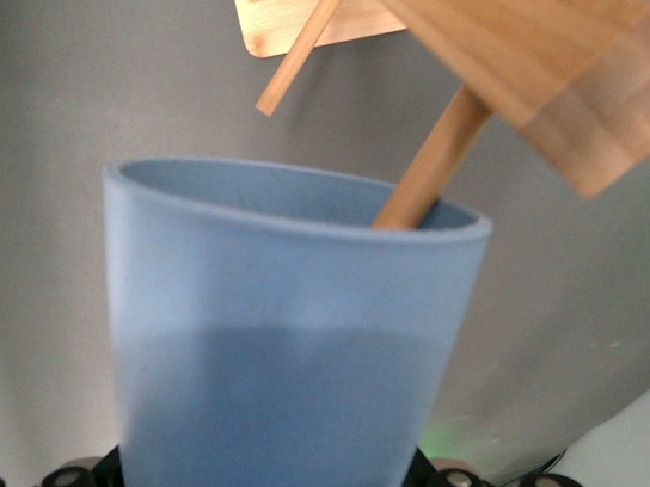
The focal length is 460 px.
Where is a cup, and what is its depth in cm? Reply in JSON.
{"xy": [283, 330], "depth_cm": 7.7}
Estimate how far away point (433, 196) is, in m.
0.095
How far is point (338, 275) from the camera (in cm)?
7.6
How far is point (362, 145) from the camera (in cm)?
45.5
